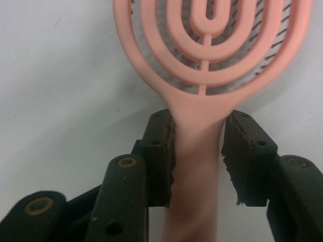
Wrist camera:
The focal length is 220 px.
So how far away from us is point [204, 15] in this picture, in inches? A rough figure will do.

Around 3 inches.

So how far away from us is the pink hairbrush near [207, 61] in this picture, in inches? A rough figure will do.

Around 3 inches.

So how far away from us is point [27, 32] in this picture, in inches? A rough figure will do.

Around 5 inches.

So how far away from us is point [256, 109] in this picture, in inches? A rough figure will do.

Around 4 inches.

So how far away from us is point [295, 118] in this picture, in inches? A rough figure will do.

Around 4 inches.

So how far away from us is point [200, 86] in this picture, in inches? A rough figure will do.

Around 3 inches.

